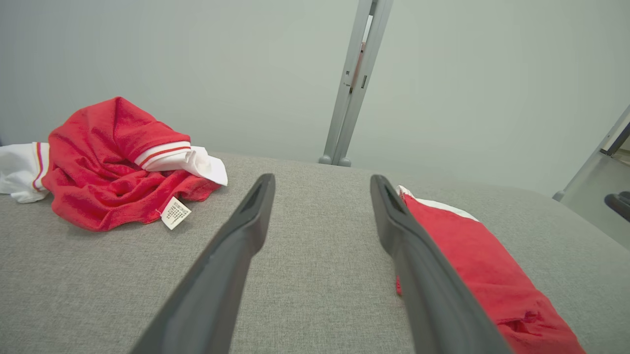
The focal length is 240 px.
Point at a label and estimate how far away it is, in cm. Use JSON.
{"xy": [175, 212], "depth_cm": 25.0}
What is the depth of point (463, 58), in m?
0.657
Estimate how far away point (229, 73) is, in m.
0.626
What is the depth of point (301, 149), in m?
0.760
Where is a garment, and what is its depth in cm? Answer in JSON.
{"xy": [110, 141], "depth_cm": 27.3}
